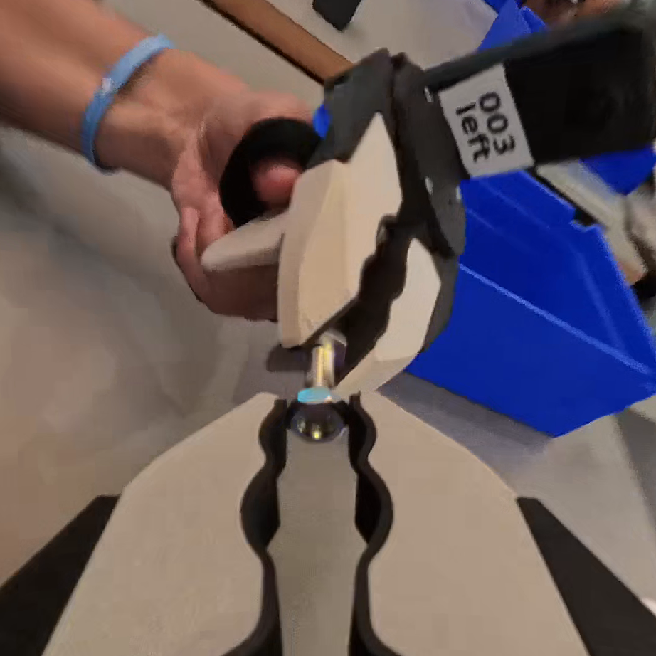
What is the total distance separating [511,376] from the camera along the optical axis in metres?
0.436

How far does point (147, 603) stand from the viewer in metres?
0.069

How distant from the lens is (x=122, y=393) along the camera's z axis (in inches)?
11.46

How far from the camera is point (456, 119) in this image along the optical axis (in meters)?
0.258

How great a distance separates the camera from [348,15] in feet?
2.473

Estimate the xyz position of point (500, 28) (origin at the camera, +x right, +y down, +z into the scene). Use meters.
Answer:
(0.265, -0.440, 1.007)

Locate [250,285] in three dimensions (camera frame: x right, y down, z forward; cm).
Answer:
(-3.2, -1.4, 24.2)

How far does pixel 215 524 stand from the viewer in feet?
0.274

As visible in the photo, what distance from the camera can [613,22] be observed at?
208 mm

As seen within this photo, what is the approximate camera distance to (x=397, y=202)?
0.203 m

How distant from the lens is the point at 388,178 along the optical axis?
0.200 m
